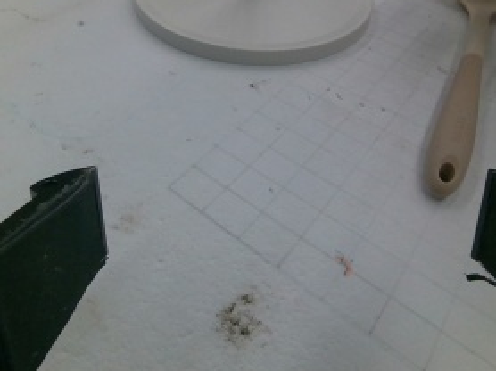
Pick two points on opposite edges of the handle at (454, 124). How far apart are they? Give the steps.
True size ≈ 2.2 cm
Opposite edges: (438, 120), (475, 131)
Apparent size = √((475 − 438)² + (131 − 120)²) = 39 px
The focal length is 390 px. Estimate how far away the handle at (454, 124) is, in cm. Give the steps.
Depth = focal length × true size ÷ apparent size = 390 × 2.2 ÷ 39 = 22.0 cm
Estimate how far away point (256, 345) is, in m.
0.156
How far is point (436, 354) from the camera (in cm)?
15.7
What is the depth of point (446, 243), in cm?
19.3
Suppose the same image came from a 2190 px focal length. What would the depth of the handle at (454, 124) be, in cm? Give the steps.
Depth = focal length × true size ÷ apparent size = 2190 × 2.2 ÷ 39 = 123.5 cm
